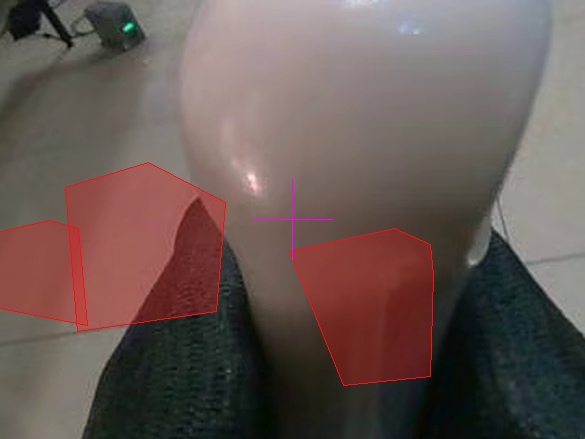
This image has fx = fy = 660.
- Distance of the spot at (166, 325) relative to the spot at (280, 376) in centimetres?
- Somewhere around 1.3 cm.
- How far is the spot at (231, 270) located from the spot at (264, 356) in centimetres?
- 0.9 cm
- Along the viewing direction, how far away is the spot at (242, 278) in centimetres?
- Somewhere near 6.4 cm.
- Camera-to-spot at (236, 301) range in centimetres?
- About 6.4 cm.
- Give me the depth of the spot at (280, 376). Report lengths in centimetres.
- It's about 6.8 cm away.
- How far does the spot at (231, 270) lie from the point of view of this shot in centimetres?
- Estimated at 6.7 cm.
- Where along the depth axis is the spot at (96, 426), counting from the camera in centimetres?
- Somewhere near 6.1 cm.
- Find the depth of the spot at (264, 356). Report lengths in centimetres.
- Its depth is about 6.6 cm.
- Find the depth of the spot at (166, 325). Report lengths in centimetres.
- Its depth is about 6.3 cm.
